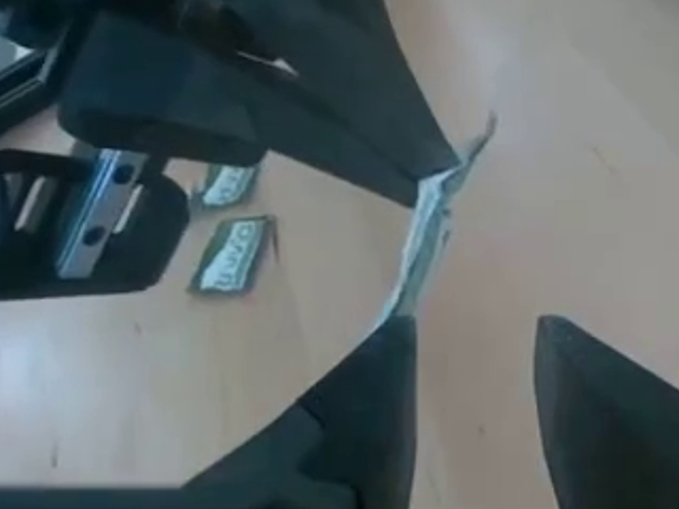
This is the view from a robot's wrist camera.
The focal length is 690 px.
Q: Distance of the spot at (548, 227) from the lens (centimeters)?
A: ~29.0 cm
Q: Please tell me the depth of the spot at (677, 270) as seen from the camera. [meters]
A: ~0.250 m
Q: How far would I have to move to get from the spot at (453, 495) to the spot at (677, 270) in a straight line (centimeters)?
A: ~11.9 cm
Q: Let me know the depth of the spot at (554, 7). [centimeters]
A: ~37.4 cm
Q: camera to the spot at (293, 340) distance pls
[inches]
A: ~12.7 in
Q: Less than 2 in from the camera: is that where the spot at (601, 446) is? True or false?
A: false
